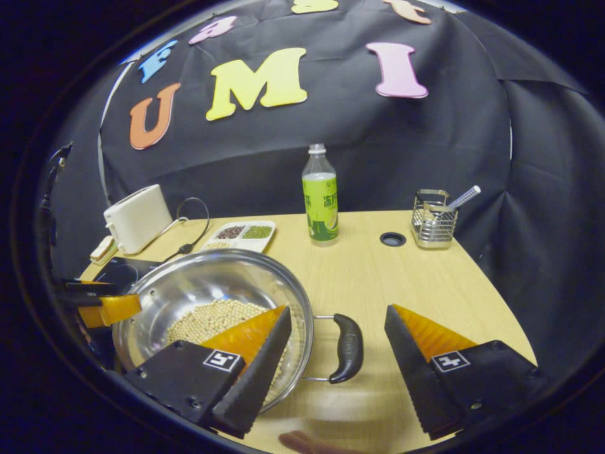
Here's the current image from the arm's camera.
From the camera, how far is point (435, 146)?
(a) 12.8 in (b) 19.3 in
b
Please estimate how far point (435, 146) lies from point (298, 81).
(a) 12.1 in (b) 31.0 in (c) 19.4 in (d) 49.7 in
c
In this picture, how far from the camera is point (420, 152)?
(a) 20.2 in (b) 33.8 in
a
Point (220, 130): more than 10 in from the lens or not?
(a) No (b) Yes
b
